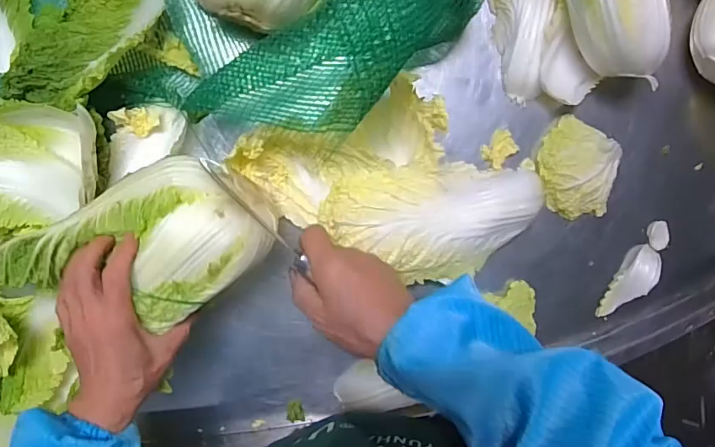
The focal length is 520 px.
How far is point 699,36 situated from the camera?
440 mm

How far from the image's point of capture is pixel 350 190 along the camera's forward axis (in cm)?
45.6

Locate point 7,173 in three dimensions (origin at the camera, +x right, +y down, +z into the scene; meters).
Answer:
(-0.361, -0.046, 0.448)

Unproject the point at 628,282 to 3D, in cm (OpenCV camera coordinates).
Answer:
(29.7, 7.0, 50.2)

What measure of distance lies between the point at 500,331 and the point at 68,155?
44.0cm

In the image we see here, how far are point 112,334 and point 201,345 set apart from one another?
0.612 feet

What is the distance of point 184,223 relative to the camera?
0.371m

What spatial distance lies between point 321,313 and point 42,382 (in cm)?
35.3

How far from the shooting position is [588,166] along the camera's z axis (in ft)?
1.516

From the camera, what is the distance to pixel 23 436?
0.302 m

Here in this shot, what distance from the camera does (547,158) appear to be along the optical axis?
18.93 inches

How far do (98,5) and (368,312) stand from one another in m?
0.406

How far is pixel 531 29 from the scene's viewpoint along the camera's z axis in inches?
18.11

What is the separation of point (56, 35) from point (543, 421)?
553 millimetres

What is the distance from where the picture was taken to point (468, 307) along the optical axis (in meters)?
0.367

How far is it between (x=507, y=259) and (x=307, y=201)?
0.211 m

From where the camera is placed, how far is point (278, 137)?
17.14 inches

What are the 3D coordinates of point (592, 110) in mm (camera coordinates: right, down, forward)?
(254, -108, 498)
